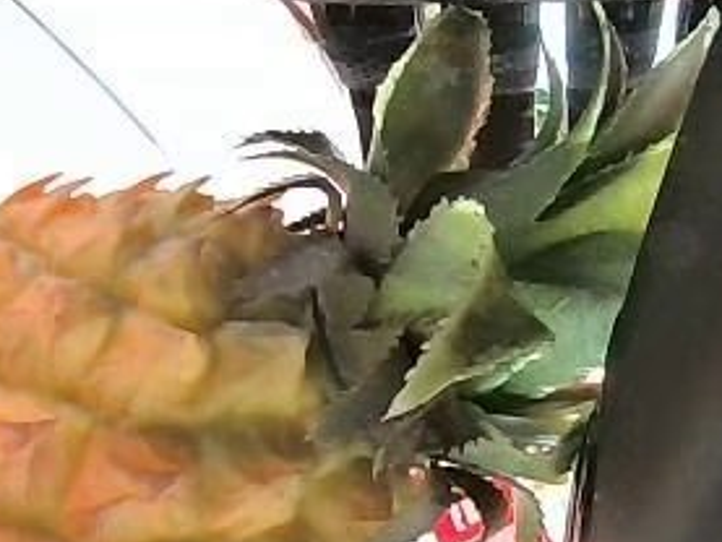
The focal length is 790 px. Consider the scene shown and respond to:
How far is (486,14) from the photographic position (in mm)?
91

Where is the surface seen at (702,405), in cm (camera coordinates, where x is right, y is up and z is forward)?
(2.8, -1.1, 6.2)

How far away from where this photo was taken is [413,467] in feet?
0.339

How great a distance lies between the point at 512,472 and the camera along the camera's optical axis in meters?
0.100

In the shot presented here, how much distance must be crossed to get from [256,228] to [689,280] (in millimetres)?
67

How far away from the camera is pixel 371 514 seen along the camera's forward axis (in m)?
0.102

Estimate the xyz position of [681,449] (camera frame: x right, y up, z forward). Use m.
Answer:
(0.028, -0.016, 0.067)

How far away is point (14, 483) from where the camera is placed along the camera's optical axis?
0.107m

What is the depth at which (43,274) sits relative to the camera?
0.379 feet

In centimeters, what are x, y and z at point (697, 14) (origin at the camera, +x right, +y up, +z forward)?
(4.2, 3.2, 9.1)

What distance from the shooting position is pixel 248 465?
104 mm

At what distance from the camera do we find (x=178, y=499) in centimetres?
10.4

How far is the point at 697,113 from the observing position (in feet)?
0.186
